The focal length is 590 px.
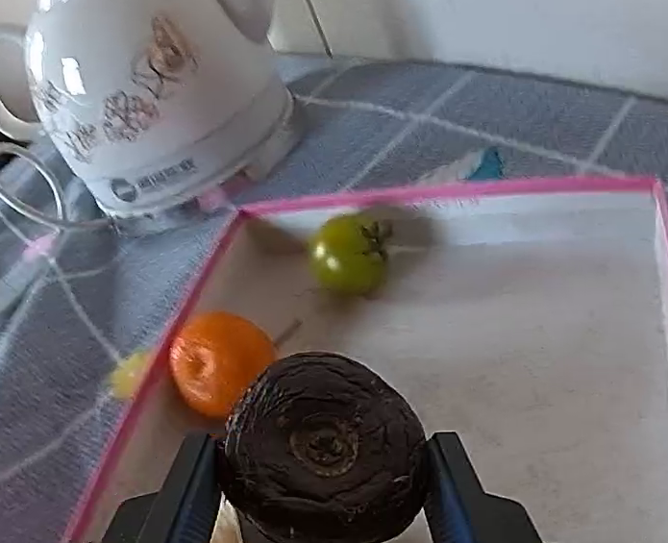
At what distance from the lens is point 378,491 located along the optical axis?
10.2 cm

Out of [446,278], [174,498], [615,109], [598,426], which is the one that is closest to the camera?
[174,498]

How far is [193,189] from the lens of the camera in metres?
0.332

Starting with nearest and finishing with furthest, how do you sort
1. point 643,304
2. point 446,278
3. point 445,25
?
point 643,304
point 446,278
point 445,25

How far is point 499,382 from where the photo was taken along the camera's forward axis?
19.6cm

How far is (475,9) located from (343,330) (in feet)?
0.731

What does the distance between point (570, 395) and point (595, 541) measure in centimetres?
5.1

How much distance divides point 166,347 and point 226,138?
144 millimetres

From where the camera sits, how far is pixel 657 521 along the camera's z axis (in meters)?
0.142

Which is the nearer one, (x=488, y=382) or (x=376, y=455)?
(x=376, y=455)

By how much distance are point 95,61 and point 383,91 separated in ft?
0.589

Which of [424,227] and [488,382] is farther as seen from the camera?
[424,227]

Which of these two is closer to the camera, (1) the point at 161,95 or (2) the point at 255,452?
(2) the point at 255,452

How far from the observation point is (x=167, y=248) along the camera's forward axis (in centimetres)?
32.7

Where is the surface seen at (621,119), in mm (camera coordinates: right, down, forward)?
(149, -79, 274)

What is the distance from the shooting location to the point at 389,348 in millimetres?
222

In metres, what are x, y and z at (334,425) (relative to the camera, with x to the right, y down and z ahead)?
(0.000, 0.029, 0.111)

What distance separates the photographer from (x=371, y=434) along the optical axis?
0.358 ft

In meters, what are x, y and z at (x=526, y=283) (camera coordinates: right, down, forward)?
(0.074, 0.005, 0.220)

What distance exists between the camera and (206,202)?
0.338 m

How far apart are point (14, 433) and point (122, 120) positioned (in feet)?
0.554

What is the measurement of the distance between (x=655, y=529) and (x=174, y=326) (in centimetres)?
18.9

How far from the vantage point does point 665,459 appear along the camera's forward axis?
0.505 feet
